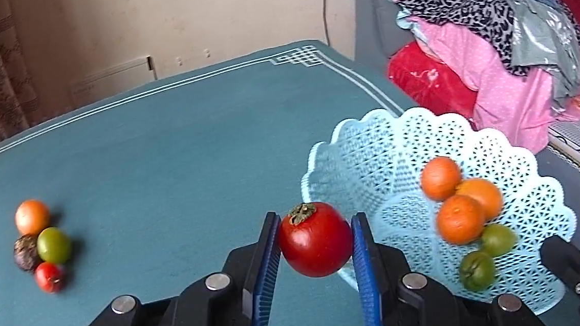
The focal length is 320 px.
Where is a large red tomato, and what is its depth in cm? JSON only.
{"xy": [315, 237], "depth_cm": 10.7}
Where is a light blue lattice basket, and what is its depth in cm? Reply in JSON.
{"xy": [372, 160], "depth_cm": 27.7}
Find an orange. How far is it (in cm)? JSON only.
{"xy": [440, 176], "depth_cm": 24.9}
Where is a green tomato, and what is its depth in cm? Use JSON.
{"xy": [477, 269], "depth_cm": 18.2}
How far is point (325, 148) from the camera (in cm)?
23.9
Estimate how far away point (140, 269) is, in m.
0.214
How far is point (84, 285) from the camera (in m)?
0.193
